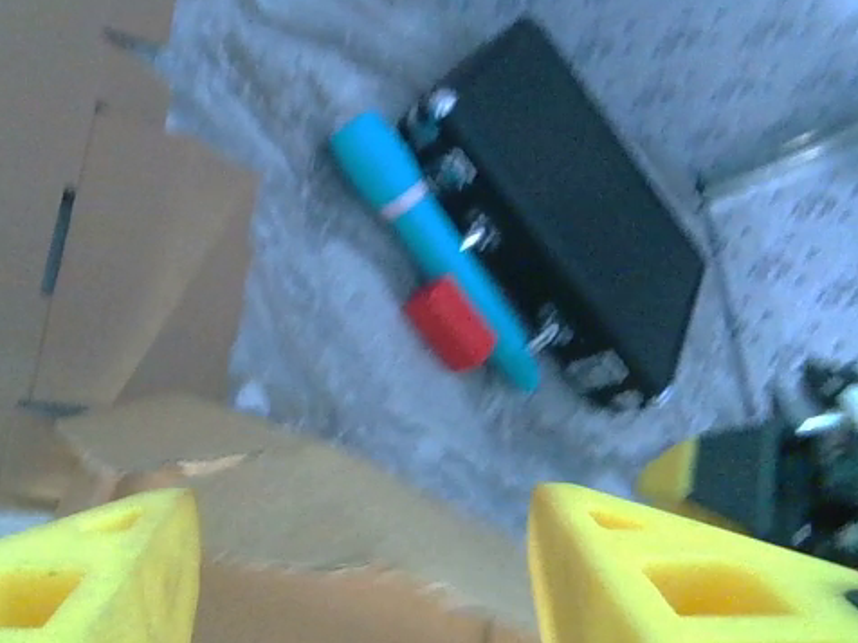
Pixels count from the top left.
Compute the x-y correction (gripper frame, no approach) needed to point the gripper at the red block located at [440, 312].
5.4 cm to the right and 16.4 cm down
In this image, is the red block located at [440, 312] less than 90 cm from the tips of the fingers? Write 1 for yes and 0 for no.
1
